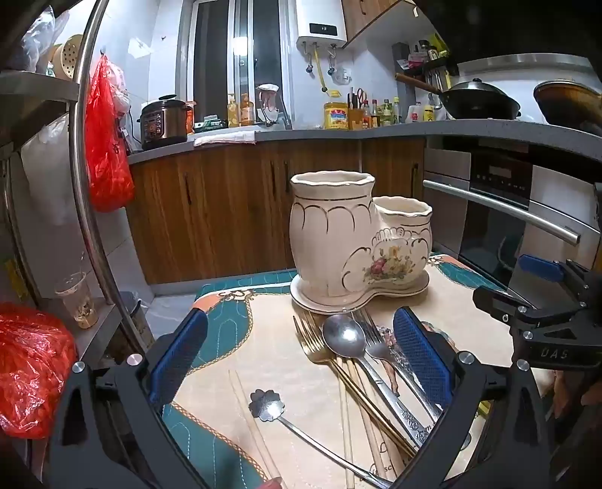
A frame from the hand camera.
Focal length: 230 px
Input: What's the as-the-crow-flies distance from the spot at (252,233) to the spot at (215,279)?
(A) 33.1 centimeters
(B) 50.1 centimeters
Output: (A) 33.1 centimeters
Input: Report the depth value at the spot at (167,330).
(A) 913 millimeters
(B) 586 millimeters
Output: (A) 913 millimeters
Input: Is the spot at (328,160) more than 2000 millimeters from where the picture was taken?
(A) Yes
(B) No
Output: (B) No
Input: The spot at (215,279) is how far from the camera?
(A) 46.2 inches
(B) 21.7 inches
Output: (A) 46.2 inches
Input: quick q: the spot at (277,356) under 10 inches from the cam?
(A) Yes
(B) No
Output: (A) Yes
